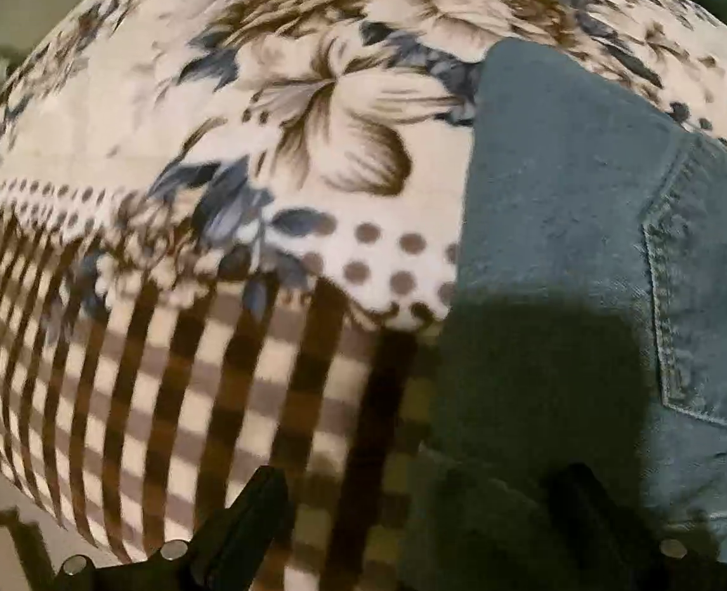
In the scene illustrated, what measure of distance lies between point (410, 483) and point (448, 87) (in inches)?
8.09

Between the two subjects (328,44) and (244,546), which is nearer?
(244,546)

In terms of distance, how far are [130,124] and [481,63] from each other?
23.9cm

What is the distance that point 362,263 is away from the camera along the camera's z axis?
16.4 centimetres

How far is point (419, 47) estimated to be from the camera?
0.710ft

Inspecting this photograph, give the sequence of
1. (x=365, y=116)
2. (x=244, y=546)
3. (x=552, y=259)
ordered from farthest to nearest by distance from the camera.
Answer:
1. (x=365, y=116)
2. (x=552, y=259)
3. (x=244, y=546)

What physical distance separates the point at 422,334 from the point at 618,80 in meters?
0.234

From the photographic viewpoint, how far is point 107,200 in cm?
19.9

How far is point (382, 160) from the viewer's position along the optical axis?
0.182m

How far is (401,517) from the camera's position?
0.127 meters

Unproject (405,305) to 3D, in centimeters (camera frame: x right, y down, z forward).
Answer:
(1.7, 0.4, 15.5)

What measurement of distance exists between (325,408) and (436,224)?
0.297 feet

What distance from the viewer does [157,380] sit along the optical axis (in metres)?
0.155

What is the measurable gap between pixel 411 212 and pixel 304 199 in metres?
0.051

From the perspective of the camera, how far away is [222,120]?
0.680 feet

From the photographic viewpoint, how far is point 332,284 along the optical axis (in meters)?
0.162

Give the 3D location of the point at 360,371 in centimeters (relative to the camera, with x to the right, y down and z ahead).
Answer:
(-0.1, 2.9, 14.8)

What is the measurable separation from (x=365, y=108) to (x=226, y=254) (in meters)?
0.107

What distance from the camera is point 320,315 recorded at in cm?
15.8

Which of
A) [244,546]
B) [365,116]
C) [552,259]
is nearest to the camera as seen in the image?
[244,546]

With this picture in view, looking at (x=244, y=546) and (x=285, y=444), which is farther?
(x=285, y=444)

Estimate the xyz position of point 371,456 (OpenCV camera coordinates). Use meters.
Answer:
(0.002, 0.060, 0.136)
